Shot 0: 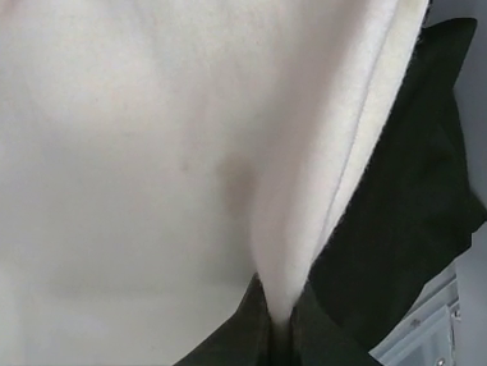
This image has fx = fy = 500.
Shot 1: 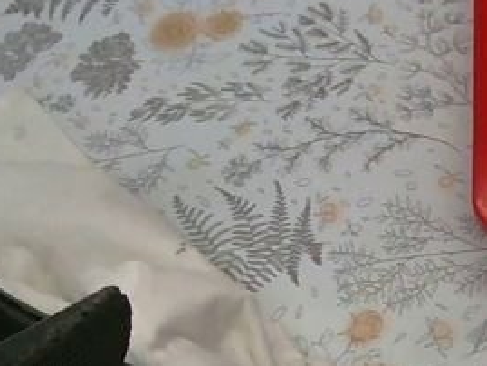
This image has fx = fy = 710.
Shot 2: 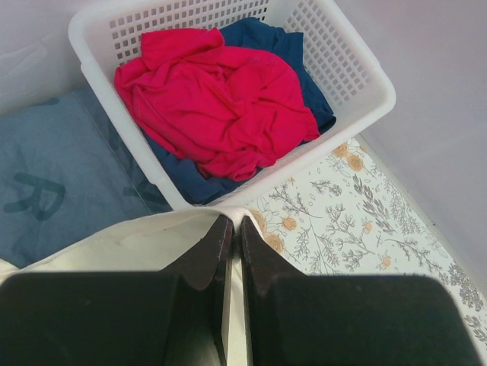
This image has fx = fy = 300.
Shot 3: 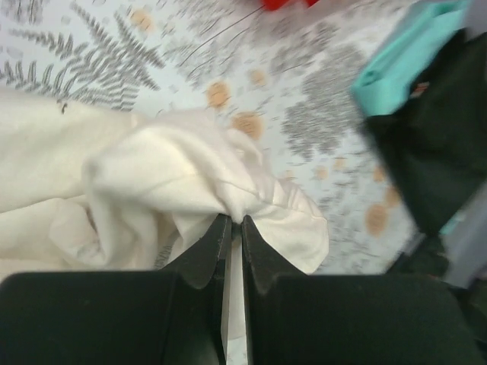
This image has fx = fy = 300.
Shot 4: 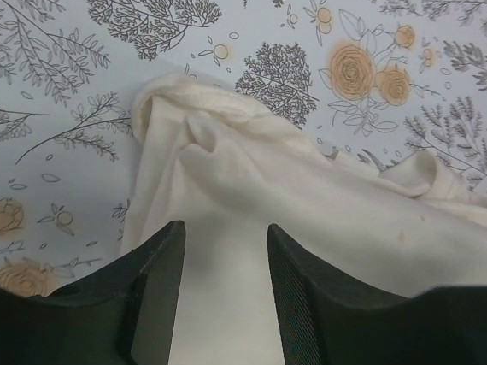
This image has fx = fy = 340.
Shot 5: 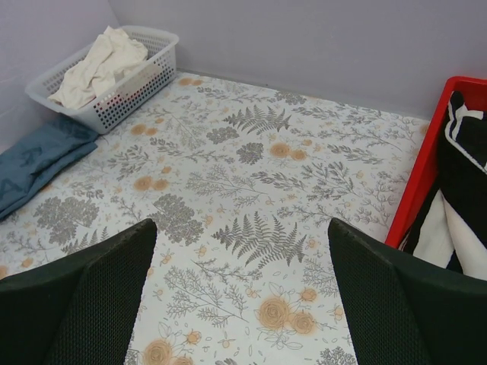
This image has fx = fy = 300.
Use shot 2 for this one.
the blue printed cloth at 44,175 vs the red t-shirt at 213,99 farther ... red t-shirt
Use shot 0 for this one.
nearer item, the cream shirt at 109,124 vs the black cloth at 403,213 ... cream shirt
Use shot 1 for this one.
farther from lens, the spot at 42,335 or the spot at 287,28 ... spot at 287,28
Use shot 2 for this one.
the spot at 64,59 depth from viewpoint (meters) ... 0.345
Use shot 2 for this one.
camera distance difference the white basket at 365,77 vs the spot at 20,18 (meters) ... 0.147
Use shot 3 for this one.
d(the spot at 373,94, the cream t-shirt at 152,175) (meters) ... 0.278
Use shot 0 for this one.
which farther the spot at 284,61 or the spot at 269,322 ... spot at 284,61
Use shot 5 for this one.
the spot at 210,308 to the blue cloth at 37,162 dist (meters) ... 0.530
